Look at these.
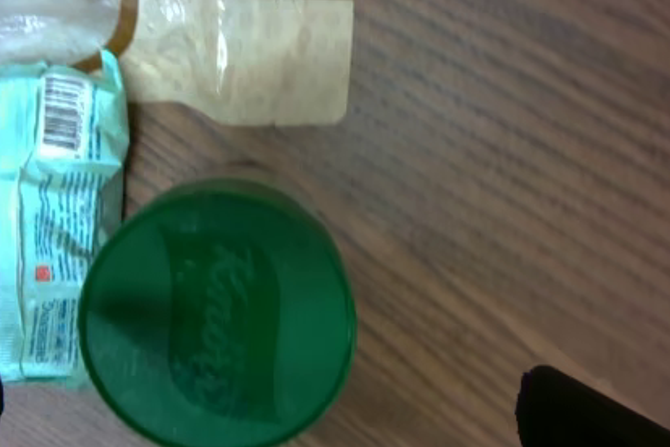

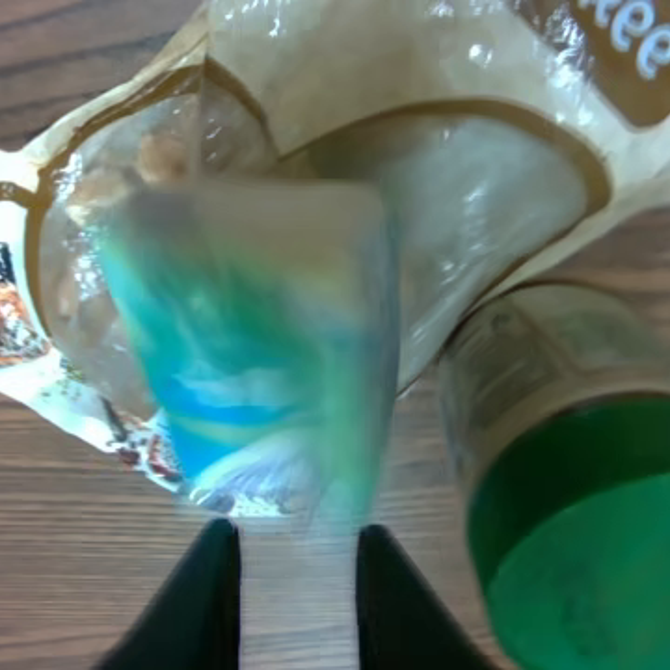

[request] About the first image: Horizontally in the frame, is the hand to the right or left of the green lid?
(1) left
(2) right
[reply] 2
